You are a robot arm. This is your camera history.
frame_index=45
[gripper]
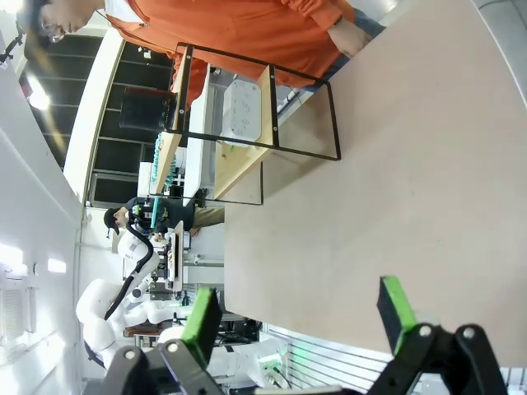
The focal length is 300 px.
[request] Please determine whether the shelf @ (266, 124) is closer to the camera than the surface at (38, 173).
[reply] yes
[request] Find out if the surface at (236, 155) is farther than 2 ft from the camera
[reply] yes
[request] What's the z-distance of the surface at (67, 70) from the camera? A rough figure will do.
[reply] 15 ft
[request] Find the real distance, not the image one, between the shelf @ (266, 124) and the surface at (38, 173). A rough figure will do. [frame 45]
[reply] 11 ft
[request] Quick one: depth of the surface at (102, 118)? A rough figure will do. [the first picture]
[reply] 16 ft
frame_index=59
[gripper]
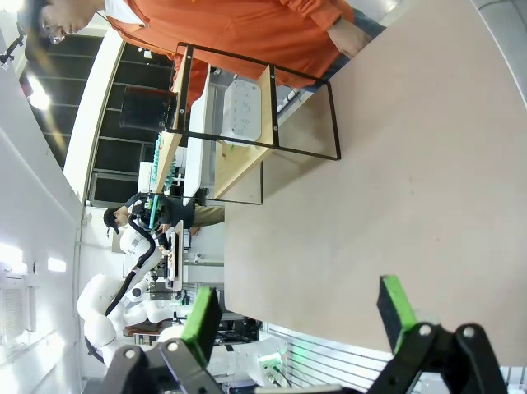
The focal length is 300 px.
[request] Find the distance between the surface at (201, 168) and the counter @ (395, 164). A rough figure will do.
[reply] 6 ft
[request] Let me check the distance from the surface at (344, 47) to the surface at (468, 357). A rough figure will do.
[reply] 2 ft
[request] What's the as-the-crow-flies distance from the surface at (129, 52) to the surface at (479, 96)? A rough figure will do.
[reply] 21 ft
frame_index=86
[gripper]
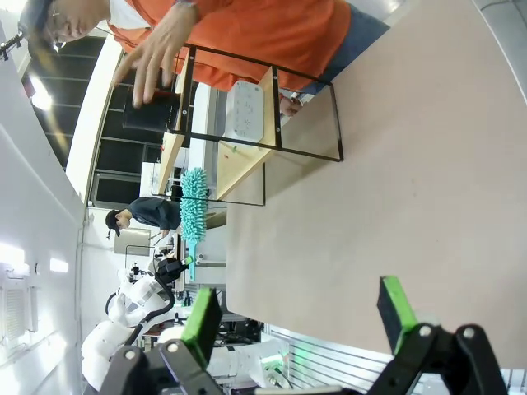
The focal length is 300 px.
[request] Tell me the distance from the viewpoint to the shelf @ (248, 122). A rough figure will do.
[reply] 2 ft
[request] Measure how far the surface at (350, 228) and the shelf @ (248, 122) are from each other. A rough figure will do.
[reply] 1 ft
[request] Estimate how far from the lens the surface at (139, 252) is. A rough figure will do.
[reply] 17 ft
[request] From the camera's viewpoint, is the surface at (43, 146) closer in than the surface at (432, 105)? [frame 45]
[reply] no
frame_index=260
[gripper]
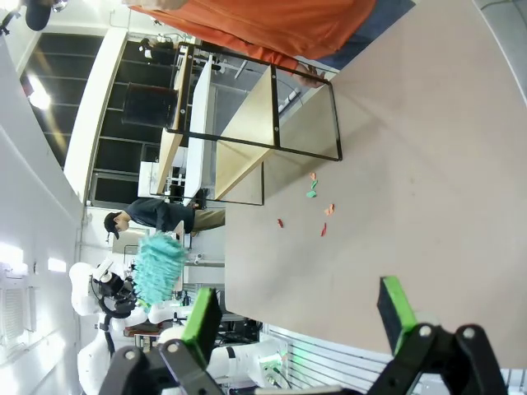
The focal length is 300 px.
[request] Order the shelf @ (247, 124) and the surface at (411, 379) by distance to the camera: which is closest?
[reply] the surface at (411, 379)
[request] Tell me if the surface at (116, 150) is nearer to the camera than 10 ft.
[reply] no
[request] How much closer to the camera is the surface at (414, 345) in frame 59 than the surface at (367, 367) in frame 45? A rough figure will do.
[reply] 2 ft
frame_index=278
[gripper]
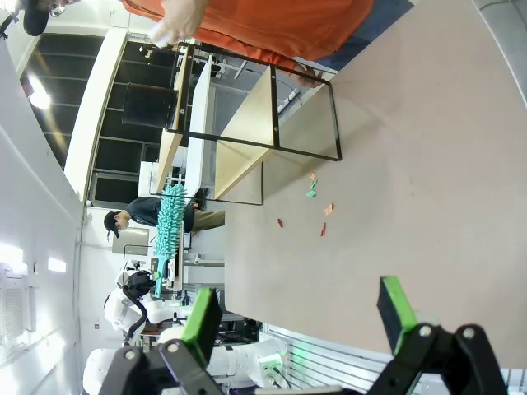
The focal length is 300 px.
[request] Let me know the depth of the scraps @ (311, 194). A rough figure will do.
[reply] 2 ft
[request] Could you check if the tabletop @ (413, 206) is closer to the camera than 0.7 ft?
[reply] no
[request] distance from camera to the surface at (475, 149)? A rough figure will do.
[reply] 1 ft
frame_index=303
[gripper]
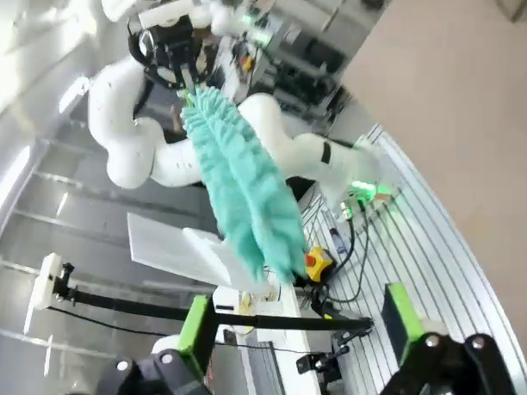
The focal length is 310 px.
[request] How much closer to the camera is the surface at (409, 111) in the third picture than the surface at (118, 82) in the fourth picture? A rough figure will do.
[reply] 15 ft
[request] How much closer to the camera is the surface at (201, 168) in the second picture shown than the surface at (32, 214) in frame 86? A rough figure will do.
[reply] 2 ft
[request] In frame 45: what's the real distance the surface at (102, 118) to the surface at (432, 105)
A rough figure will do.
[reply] 19 ft
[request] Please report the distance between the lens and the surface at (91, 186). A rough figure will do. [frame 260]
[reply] 16 ft
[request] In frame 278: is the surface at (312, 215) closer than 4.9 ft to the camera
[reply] yes
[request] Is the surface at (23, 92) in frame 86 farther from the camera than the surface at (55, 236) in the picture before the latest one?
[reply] no
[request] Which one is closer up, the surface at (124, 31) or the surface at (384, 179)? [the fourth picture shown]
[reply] the surface at (384, 179)
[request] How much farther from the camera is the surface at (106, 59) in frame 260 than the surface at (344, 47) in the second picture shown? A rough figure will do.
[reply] 14 ft
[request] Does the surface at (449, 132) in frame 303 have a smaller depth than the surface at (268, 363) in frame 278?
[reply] yes
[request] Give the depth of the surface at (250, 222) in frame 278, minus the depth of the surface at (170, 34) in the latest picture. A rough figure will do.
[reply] 2 ft
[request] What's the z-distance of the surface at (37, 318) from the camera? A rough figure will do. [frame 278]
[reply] 9 ft
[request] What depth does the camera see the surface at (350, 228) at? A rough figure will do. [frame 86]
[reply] 2 ft
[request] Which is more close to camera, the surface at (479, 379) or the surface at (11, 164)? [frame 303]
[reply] the surface at (479, 379)
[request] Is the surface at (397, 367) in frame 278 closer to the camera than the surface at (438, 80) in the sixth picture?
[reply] yes
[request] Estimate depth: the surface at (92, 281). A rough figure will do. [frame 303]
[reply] 8 ft
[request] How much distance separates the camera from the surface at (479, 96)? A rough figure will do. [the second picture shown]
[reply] 1 ft
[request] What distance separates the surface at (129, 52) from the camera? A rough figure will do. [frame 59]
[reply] 17 ft
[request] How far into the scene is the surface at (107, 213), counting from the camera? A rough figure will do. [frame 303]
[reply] 9 ft
